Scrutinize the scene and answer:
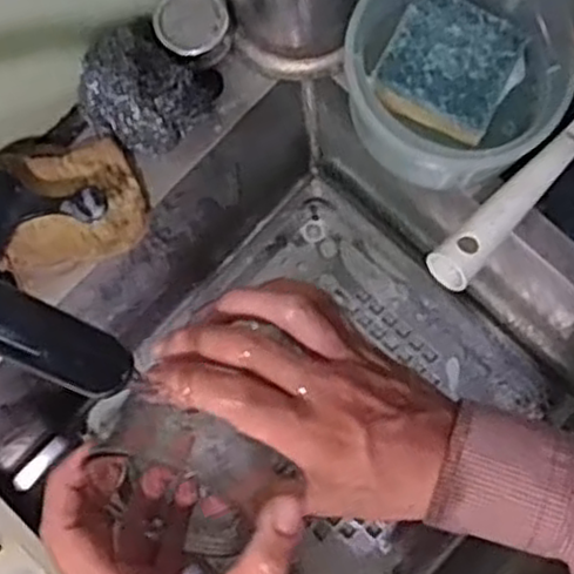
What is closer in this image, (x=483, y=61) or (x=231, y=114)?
(x=483, y=61)

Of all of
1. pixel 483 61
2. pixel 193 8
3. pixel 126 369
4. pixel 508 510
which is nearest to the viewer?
pixel 126 369

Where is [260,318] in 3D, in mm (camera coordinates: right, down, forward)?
(-13, 15, 402)

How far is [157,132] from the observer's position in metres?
0.556

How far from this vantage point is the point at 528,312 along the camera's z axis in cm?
67.1

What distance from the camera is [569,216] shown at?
0.571 meters

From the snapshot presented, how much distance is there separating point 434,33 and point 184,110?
167 mm

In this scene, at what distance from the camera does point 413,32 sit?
518 millimetres

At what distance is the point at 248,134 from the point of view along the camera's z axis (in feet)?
2.094

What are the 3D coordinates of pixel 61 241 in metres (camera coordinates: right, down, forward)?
(-0.147, -0.030, 0.560)

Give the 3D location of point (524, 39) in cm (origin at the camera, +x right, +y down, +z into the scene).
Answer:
(14.9, -15.5, 52.6)

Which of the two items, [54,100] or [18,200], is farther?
[54,100]

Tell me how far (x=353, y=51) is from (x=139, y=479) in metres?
0.281

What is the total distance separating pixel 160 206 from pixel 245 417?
0.874 feet

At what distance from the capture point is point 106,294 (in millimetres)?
644

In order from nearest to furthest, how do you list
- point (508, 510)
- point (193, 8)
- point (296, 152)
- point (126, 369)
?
point (126, 369)
point (508, 510)
point (193, 8)
point (296, 152)

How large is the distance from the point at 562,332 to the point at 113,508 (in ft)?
1.254

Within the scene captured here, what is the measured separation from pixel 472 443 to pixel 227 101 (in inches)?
12.32

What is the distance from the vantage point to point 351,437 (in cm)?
38.4

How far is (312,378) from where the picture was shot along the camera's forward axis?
389mm

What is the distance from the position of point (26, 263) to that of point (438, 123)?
281 mm

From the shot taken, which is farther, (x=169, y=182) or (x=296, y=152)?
(x=296, y=152)

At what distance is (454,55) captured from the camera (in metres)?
0.514
